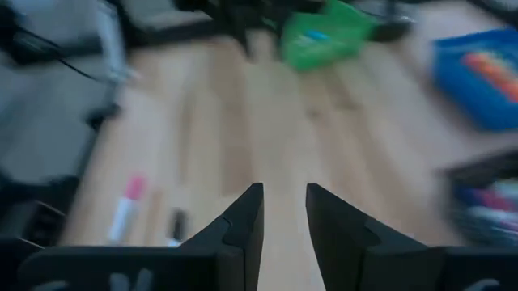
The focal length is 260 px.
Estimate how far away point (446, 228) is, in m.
0.267
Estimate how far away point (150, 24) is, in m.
0.602
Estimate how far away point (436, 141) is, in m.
0.337
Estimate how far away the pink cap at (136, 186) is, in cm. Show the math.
Physical span: about 3.1 cm
Opposite edges: (132, 198), (140, 176)
Apparent span = sqrt((140 - 132)^2 + (198 - 176)^2) = 23 px
Distance from the camera = focal length * physical span / apparent span = 260 * 3.1 / 23 = 35.0 cm
